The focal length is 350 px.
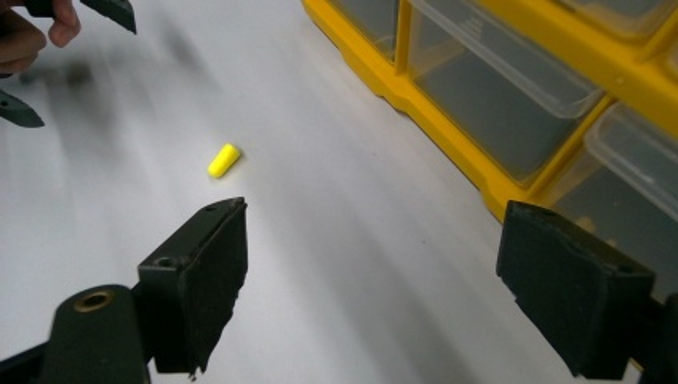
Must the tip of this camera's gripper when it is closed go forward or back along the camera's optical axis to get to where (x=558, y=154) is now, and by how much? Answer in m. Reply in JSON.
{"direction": "forward", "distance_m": 0.043}

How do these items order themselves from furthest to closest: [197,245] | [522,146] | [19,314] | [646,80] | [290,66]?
[290,66] > [19,314] > [522,146] > [646,80] > [197,245]

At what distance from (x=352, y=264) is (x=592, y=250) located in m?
0.15

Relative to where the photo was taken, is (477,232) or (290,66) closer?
(477,232)

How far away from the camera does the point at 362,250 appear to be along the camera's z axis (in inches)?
8.37

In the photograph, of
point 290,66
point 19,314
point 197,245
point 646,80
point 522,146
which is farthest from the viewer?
point 290,66

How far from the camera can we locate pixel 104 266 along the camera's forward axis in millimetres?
221

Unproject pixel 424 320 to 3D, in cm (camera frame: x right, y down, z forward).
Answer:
(4.7, 7.0, 19.0)

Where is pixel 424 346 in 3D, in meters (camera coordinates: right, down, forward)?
(0.046, 0.082, 0.183)

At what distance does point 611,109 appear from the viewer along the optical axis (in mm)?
120

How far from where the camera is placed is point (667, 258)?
0.452ft

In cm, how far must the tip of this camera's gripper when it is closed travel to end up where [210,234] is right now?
5.1

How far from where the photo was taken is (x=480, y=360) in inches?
7.01

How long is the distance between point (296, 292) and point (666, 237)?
0.562ft

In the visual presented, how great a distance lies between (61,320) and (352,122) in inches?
8.88

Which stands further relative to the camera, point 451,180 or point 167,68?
point 167,68

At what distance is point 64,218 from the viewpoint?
0.793 ft

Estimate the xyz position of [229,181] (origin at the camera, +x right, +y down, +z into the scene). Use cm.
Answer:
(-7.7, -0.7, 24.5)

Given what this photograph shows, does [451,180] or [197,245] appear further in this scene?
[451,180]

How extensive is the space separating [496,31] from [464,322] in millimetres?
145

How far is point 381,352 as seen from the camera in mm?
184

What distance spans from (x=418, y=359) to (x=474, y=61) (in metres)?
0.16

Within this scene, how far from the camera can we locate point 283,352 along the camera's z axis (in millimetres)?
188

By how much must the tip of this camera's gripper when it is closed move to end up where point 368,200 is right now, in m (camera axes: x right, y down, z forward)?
(0.011, -0.001, 0.116)

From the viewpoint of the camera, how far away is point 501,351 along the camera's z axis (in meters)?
0.18

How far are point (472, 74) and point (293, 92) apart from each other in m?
0.15

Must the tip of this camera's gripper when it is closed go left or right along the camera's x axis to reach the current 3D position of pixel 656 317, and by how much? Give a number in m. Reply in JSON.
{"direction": "right", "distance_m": 0.049}
